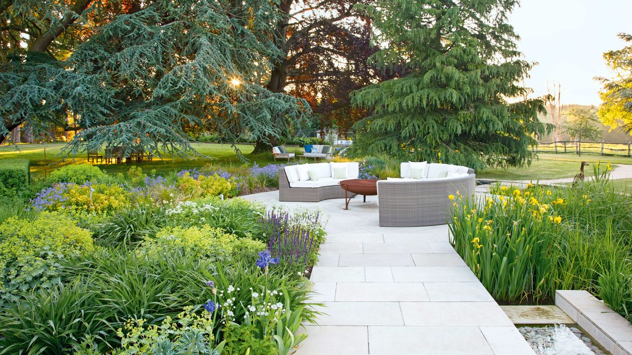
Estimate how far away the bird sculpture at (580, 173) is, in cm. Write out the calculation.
Edge pixels: (585, 161), (573, 186)
Real size ~ 39.1 cm
Size in the image = sqrt((585 - 573)**2 + (186 - 161)**2) = 28 px
Focal length ~ 420 px
Depth = focal length * real size / size in the image = 420 * 39.1 / 28 = 586.5 cm
